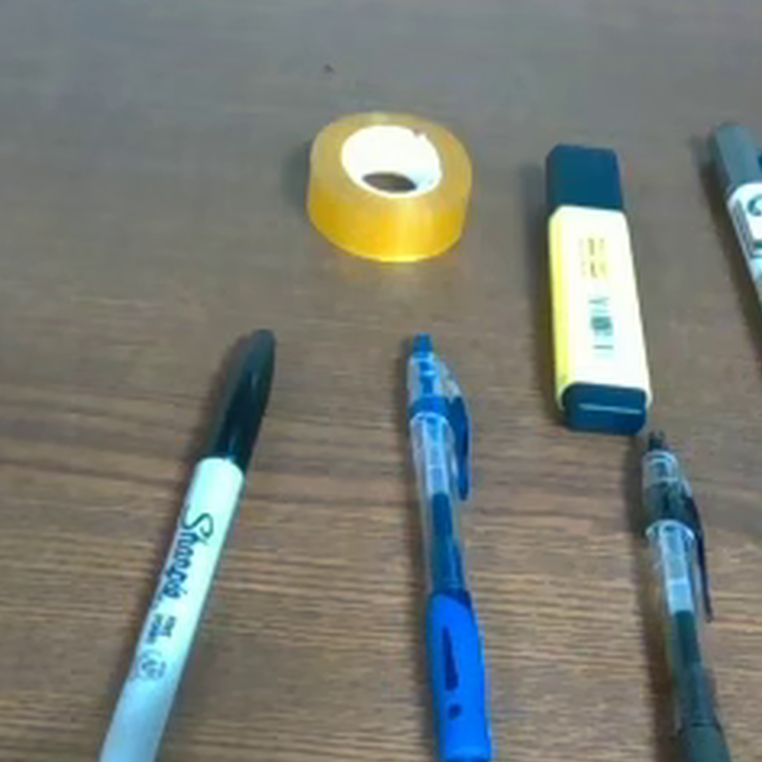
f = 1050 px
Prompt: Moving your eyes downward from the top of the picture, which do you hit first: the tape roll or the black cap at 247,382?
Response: the tape roll

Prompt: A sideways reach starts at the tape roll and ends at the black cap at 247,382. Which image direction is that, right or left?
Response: left

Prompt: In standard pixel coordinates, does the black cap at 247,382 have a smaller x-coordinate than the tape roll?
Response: yes

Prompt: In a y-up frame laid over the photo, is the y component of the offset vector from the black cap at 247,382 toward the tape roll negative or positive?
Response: positive

